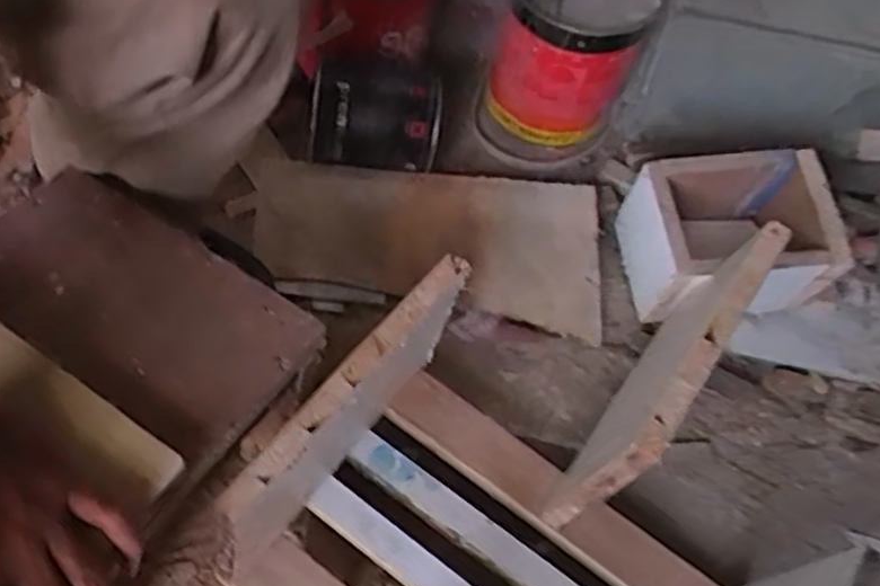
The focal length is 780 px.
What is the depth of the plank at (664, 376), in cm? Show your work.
Endpoints: (765, 224), (558, 530)
Actual span ~ 29.7 cm
Apparent span = sqrt((765 - 558)**2 + (530 - 224)**2) = 369 px
Distance = focal length * actual span / apparent span = 780 * 29.7 / 369 = 62.8 cm
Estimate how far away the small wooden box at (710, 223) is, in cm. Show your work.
Endpoints: (617, 236), (847, 236)
Actual span ~ 22.2 cm
Apparent span = 847 - 617 = 230 px
Distance = focal length * actual span / apparent span = 780 * 22.2 / 230 = 75.3 cm
